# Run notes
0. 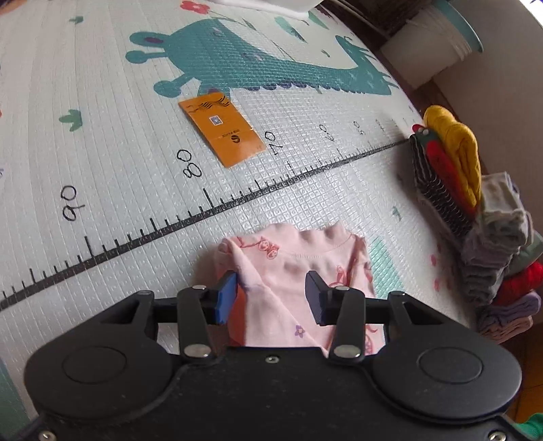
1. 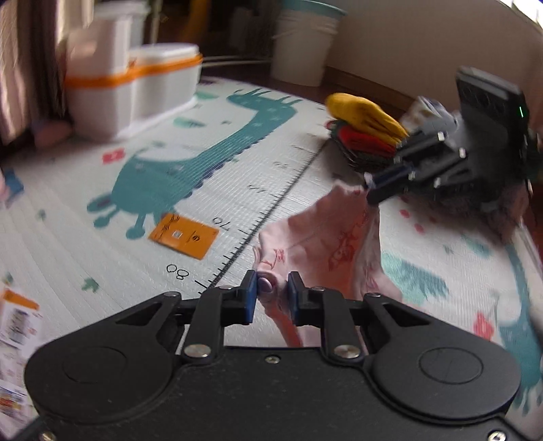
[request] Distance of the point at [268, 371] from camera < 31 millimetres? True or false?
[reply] False.
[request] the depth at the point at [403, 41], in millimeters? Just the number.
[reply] 1007
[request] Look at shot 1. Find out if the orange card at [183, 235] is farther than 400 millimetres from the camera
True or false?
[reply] False.
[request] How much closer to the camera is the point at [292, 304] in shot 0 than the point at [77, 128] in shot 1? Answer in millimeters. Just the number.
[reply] 294
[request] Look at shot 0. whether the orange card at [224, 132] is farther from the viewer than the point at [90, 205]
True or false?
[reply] True.
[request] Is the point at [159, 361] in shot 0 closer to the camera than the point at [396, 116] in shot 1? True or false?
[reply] True.
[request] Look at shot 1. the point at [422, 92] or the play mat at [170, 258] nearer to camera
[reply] play mat at [170, 258]
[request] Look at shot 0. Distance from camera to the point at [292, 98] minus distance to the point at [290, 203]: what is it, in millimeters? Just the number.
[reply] 73
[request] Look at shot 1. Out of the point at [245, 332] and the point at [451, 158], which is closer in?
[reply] point at [451, 158]
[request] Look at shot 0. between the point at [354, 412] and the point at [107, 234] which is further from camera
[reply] point at [107, 234]
